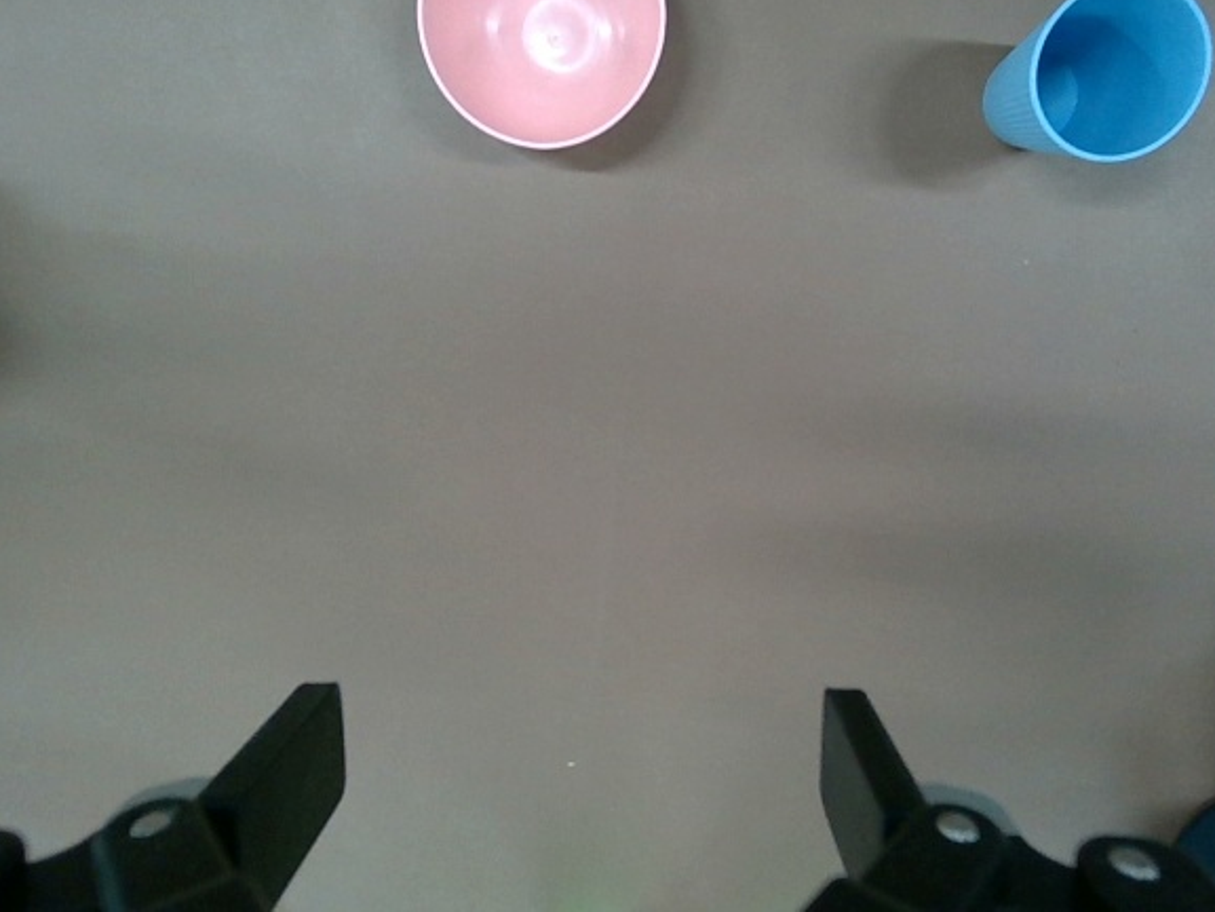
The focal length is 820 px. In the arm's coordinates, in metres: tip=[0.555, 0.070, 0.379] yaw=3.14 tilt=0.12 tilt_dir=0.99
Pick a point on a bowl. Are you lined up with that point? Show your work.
Bowl: at (543, 5)
Where the gripper would land: (659, 374)
Error right in the picture ≈ -0.066 m
Error up in the picture ≈ 0.223 m
Picture right, in the arm's axes = (cos(yaw), sin(yaw)) = (cos(3.14), sin(3.14)) = (-1.000, 0.002)
Picture up, in the arm's axes = (-sin(yaw), cos(yaw)) = (-0.002, -1.000)
Move = error right · picture right + error up · picture up = -0.066 · (-1.000, 0.002) + 0.223 · (-0.002, -1.000) = (0.066, -0.223) m
Target = tip + move = (0.555, 0.070) + (0.066, -0.223) = (0.621, -0.153) m
Length of the move = √(0.066² + (-0.223)²) = 0.233 m
Lined up (within 0.02 m)? 0.233 ≥ 0.02, so no
